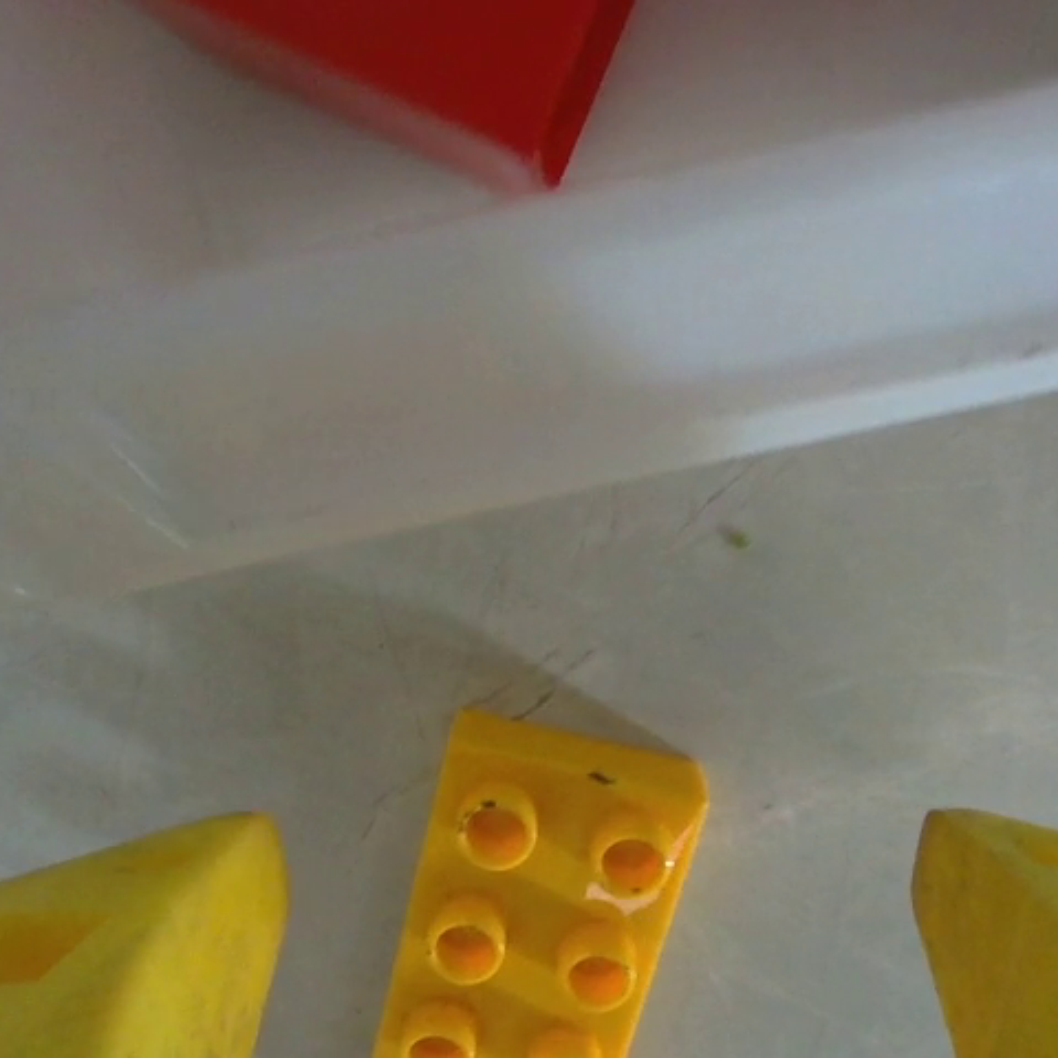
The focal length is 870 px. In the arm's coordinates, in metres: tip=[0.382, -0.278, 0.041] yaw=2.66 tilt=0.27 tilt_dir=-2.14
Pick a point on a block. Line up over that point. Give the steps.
Block: pixel (563, 836)
Where the gripper would land: (596, 826)
Gap right in the image ≈ -0.004 m
Gap up in the image ≈ -0.001 m
Image right, in the arm's axes = (cos(yaw), sin(yaw)) = (cos(2.66), sin(2.66)) = (-0.886, 0.463)
Image up, in the arm's axes = (-sin(yaw), cos(yaw)) = (-0.463, -0.886)
Move = gap right · image right + gap up · image up = -0.004 · (-0.886, 0.463) + (-0.001) · (-0.463, -0.886) = (0.004, -0.001) m
Goal = tip + move = (0.382, -0.278) + (0.004, -0.001) = (0.386, -0.279) m
Length of the move = √(0.004² + (-0.001)²) = 0.004 m
Lined up to begin with (within 0.02 m)? 0.004 < 0.02, so yes
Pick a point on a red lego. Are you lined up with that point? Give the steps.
Red lego: pixel (483, 82)
Where the gripper would land: (596, 826)
Gap right in the image ≈ -0.008 m
Gap up in the image ≈ 0.071 m
Image right, in the arm's axes = (cos(yaw), sin(yaw)) = (cos(2.66), sin(2.66)) = (-0.886, 0.463)
Image up, in the arm's axes = (-sin(yaw), cos(yaw)) = (-0.463, -0.886)
Move = gap right · image right + gap up · image up = -0.008 · (-0.886, 0.463) + 0.071 · (-0.463, -0.886) = (-0.026, -0.067) m
Goal = tip + move = (0.382, -0.278) + (-0.026, -0.067) = (0.356, -0.345) m
Length of the move = √((-0.026)² + (-0.067)²) = 0.072 m
Lined up (within 0.02 m)? 0.072 ≥ 0.02, so no
